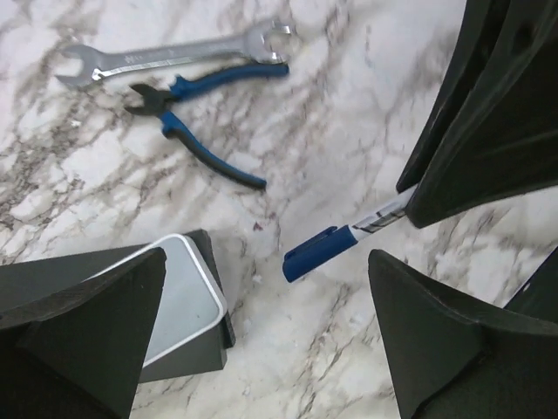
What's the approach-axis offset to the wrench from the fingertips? 0.232 m
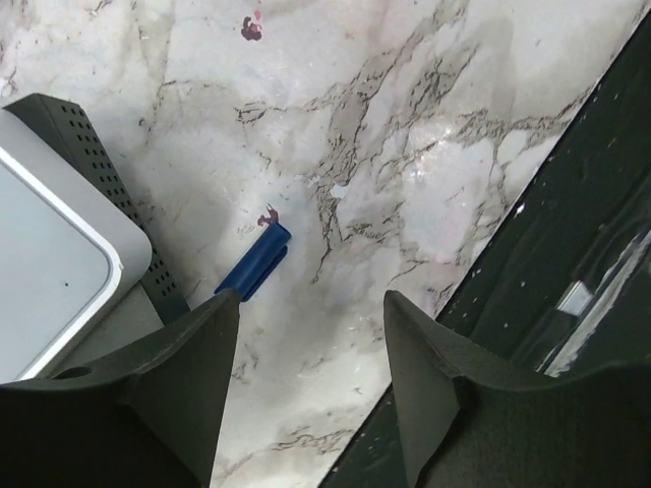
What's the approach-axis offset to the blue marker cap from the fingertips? 0.025 m
